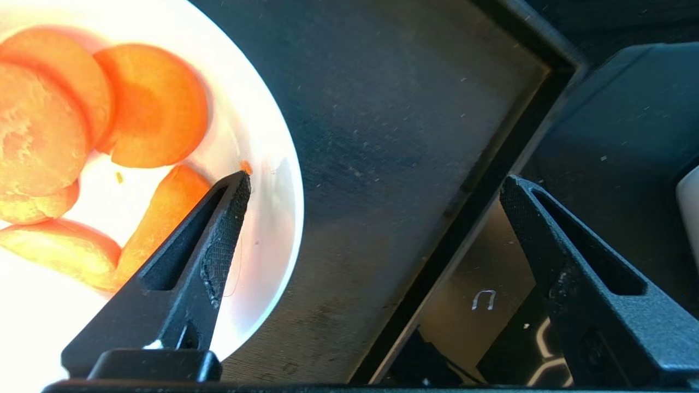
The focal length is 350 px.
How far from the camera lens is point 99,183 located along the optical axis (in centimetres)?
12.4

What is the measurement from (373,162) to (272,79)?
5.1 centimetres

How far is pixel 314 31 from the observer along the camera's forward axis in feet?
0.414

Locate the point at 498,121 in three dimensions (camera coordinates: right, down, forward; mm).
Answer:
(65, -34, 154)

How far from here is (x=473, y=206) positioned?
16.0 centimetres

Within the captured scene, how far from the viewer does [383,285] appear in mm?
169

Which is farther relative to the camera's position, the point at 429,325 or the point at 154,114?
the point at 429,325

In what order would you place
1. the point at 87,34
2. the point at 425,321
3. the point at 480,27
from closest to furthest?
the point at 87,34
the point at 480,27
the point at 425,321

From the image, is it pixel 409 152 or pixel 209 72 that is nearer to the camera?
pixel 209 72

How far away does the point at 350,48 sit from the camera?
0.131 m

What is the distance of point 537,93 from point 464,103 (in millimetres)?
34

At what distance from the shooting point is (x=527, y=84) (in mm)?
151

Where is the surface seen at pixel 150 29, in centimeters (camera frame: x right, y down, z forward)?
(-6.2, -5.2, 10.7)

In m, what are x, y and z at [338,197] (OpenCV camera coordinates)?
(-0.005, 0.000, 0.149)

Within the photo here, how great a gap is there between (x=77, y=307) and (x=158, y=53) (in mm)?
93

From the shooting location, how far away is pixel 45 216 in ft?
0.393

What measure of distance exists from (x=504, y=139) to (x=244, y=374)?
0.164 m

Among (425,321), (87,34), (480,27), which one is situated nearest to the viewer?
(87,34)

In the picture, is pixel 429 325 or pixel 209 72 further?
pixel 429 325

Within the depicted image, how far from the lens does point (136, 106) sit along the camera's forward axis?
0.114 m

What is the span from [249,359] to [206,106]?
0.118 meters

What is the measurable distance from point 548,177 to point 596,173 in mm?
30

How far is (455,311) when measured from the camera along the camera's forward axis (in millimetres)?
188
